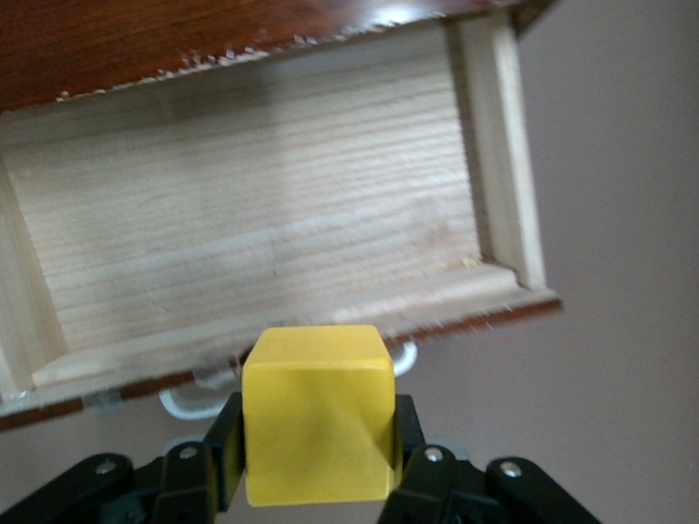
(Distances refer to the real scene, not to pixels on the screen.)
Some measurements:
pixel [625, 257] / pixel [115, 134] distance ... 45 centimeters
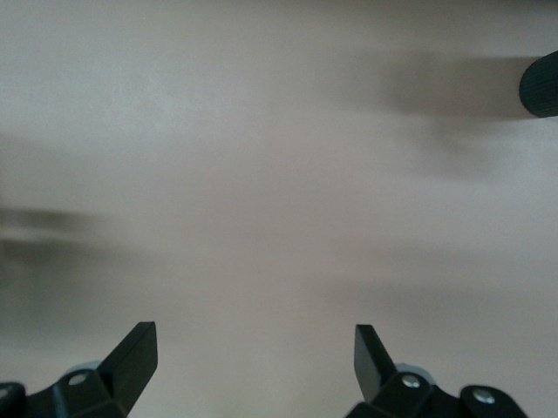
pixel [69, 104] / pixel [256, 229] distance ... 38 centimeters
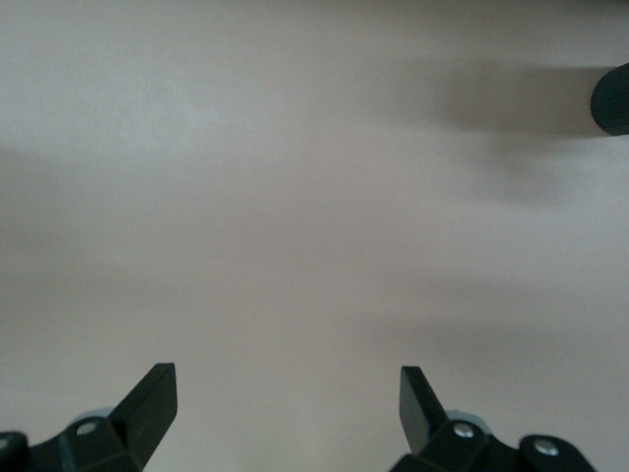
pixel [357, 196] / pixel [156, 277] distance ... 34 centimeters
